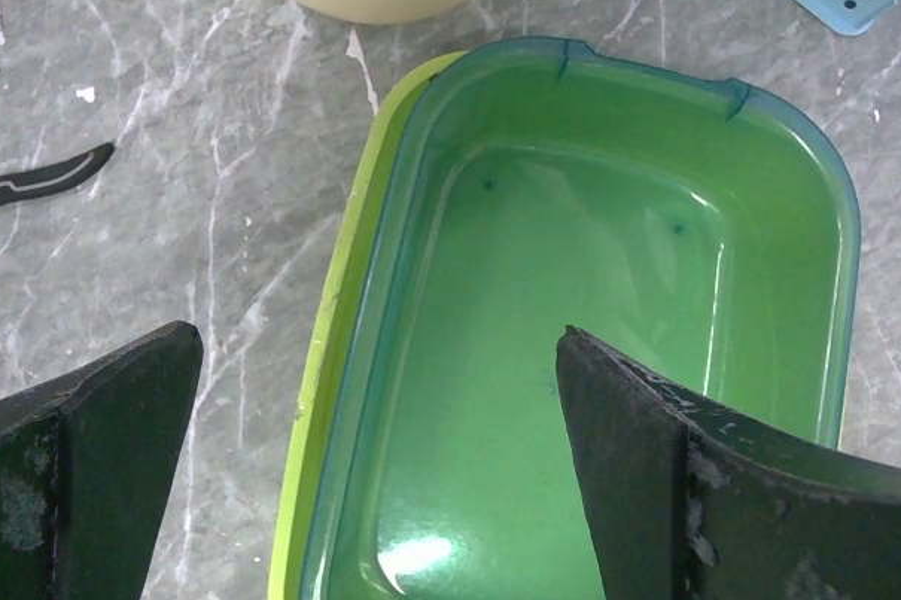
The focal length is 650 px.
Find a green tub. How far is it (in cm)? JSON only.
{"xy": [611, 197], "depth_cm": 42.1}
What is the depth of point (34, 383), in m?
0.40
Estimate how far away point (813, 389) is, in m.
0.35
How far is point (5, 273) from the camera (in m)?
0.40
